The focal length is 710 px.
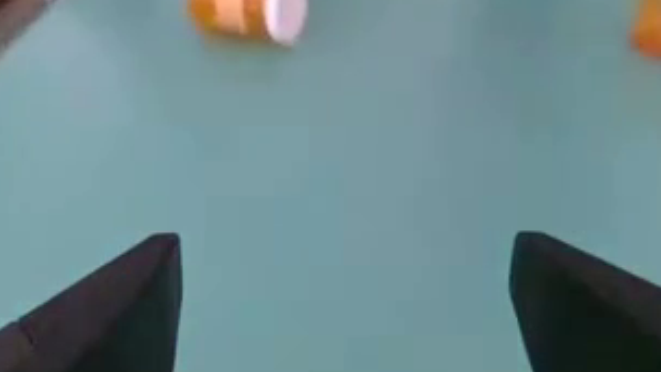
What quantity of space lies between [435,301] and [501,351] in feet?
0.10

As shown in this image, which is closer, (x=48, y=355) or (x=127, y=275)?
(x=48, y=355)

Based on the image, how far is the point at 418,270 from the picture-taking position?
292mm

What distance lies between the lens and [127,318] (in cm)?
7.8

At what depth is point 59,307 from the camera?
3.01 inches

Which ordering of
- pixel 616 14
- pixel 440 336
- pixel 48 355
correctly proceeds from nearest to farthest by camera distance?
1. pixel 48 355
2. pixel 440 336
3. pixel 616 14

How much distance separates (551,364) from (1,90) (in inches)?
15.51

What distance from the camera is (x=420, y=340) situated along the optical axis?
269mm

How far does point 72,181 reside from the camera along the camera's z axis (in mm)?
343

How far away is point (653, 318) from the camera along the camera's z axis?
79 mm

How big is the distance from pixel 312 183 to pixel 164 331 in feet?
0.79

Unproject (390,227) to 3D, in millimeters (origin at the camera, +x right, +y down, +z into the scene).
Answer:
(25, 17, 312)

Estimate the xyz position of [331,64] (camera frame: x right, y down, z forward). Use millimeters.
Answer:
(0, -72, 412)

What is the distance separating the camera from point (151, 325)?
8.8 cm

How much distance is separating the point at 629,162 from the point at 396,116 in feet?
0.37

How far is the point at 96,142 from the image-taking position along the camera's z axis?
1.203 feet

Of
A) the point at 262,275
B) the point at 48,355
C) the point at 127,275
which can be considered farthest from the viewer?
the point at 262,275

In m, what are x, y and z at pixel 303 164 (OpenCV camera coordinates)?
(-0.014, -0.011, 0.346)

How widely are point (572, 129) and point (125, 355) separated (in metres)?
0.32

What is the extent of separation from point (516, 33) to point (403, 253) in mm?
192

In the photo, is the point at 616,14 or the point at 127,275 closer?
the point at 127,275

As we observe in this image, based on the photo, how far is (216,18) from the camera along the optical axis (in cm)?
43.2

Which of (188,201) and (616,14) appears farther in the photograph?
(616,14)
